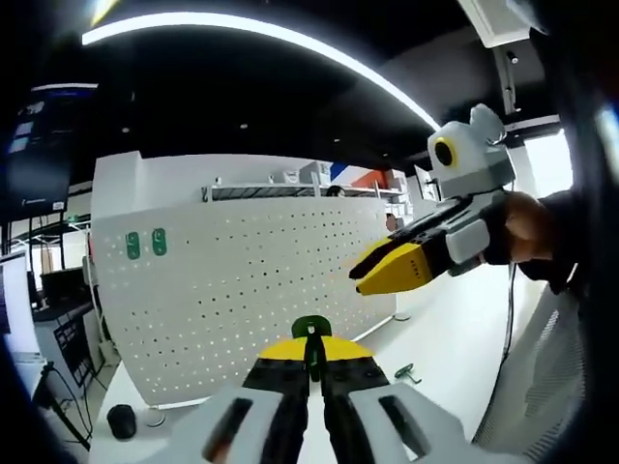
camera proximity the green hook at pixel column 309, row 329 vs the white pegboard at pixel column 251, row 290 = green hook
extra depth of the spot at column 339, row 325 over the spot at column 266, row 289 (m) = 0.089
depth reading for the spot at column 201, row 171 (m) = 2.567
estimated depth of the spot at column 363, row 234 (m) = 0.519
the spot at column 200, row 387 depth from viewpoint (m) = 0.266
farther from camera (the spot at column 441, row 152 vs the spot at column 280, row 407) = spot at column 441, row 152
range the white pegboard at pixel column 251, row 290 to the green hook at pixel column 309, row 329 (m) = 0.256
